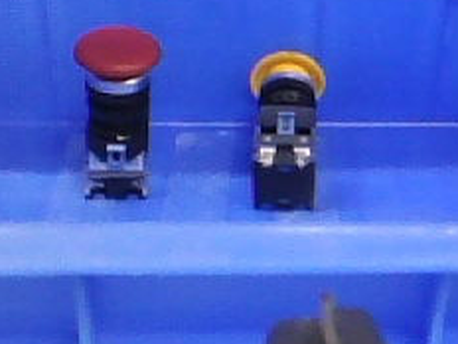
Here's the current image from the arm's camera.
The width of the dark red button at pixel <119, 54> is 1.5 inches.
Along the camera's viewing axis, the dark red button at pixel <119, 54> is 16.5 inches out.
